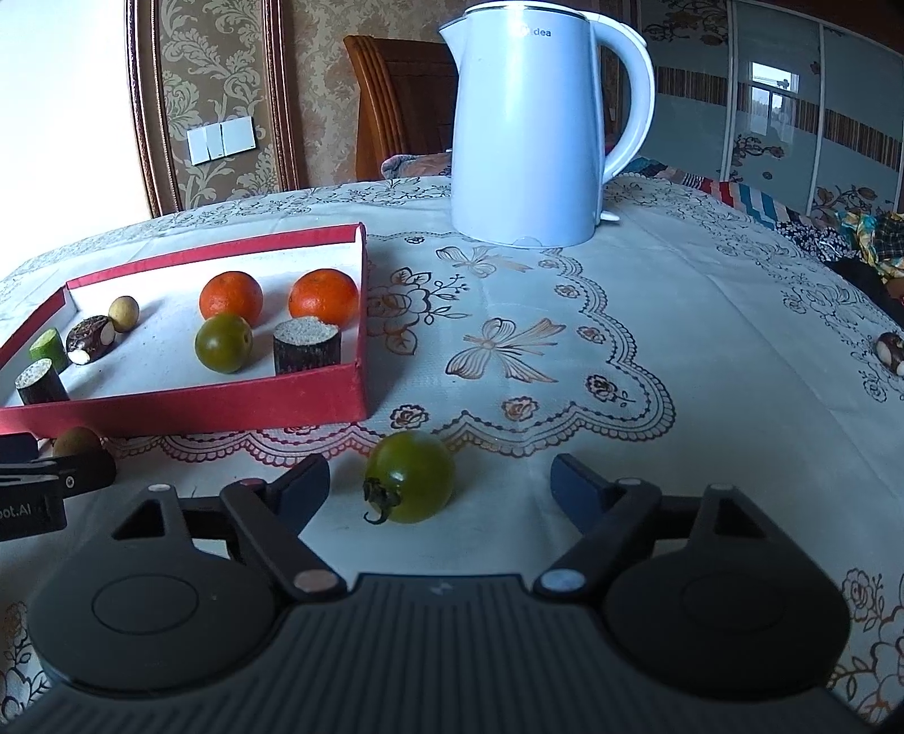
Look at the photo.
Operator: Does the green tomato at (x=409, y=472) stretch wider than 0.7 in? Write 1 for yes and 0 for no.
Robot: 1
